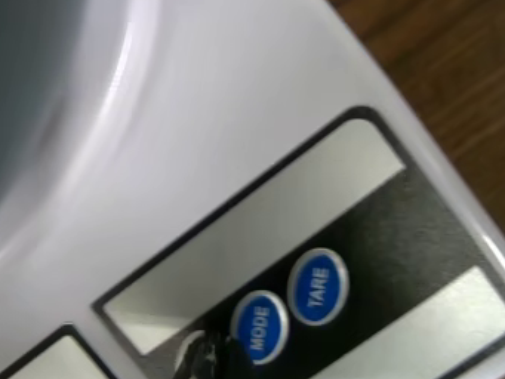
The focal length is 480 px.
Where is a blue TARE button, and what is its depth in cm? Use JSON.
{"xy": [320, 273], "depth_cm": 9.4}
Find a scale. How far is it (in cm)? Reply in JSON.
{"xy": [248, 165], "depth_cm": 9.3}
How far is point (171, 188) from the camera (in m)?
0.095
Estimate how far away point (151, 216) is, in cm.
9.6
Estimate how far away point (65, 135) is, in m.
0.095
